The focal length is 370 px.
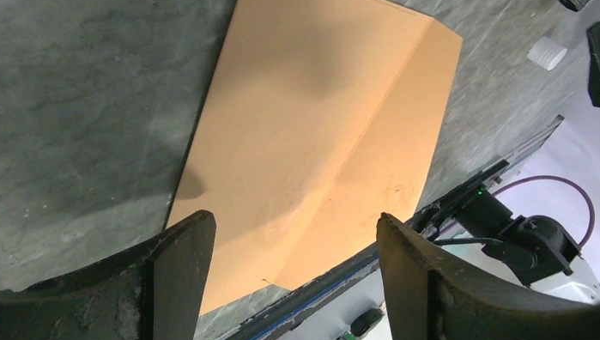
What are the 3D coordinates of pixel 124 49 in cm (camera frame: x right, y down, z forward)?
(-4.7, -3.2, 10.0)

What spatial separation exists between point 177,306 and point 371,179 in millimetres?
148

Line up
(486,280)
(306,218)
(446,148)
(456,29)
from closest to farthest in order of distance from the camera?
(486,280) → (456,29) → (306,218) → (446,148)

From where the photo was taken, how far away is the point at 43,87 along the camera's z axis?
0.311ft

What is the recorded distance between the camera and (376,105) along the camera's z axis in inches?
7.99

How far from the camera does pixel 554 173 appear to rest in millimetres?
706

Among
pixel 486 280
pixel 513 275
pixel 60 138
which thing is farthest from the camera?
pixel 513 275

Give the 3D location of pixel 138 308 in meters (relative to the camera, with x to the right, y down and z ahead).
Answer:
(-0.037, 0.032, 0.085)

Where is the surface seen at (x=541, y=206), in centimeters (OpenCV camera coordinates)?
(50.0, 7.6, 74.8)

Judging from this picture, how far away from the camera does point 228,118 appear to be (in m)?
0.141

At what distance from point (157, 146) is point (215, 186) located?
0.039 metres

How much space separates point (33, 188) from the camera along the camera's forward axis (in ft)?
0.370

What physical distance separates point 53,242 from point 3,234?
0.017 metres

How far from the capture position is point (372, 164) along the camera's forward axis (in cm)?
22.3

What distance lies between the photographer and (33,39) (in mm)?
86

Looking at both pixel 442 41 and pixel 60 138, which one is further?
pixel 442 41

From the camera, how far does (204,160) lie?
0.489ft

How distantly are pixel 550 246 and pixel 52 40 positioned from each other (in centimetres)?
52.6

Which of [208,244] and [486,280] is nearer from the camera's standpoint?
[486,280]

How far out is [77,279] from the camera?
8.0 centimetres

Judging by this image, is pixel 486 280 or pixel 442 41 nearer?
pixel 486 280

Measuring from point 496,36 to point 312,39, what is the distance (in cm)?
16.5

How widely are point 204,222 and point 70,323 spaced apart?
0.074m
